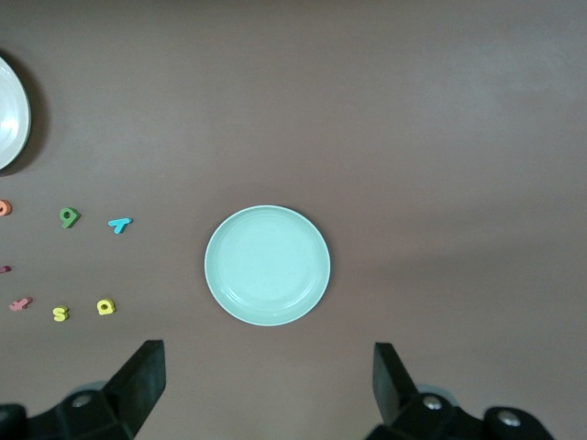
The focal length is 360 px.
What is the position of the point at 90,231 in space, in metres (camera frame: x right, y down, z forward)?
(-0.337, 0.016, 0.578)

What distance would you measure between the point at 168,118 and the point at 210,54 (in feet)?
0.382

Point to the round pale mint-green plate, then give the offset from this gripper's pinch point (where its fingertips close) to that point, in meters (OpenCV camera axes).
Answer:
(268, 266), offset (-0.034, 0.014, 0.418)

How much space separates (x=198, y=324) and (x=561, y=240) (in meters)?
0.623

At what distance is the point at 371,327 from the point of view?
23.85 inches

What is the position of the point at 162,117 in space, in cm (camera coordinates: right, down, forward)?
(-20.6, -16.1, 54.8)

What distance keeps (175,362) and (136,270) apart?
6.94 inches

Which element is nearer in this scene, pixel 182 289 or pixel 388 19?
pixel 388 19

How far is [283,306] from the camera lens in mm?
590

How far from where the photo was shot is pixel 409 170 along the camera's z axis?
561 mm

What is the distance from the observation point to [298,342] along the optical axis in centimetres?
61.0

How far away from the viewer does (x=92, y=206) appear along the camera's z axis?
571mm

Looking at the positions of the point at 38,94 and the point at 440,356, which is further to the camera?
the point at 440,356

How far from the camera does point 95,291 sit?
1.953ft

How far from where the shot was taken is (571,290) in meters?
0.594

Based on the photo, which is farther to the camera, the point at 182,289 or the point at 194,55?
the point at 182,289

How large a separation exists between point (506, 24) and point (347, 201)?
1.160 ft

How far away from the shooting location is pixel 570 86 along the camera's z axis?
53.9cm
